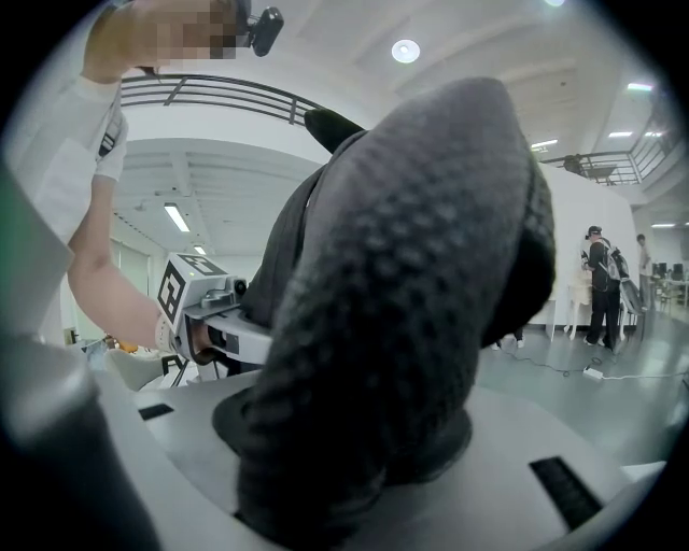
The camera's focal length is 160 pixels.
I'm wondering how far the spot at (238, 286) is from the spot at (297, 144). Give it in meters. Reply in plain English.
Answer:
The distance separating the spot at (297, 144) and the spot at (238, 286) is roughly 1.780 m.
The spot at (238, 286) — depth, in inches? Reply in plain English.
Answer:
The range from the camera to the spot at (238, 286) is 7.1 in.
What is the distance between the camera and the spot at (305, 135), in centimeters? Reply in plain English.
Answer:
From the viewpoint of this photo, the spot at (305, 135) is 136.4 cm away.
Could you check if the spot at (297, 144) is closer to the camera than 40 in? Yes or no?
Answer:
no
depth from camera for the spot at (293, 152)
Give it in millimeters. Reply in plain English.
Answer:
Along the camera's viewing axis, the spot at (293, 152) is 1295 mm out.
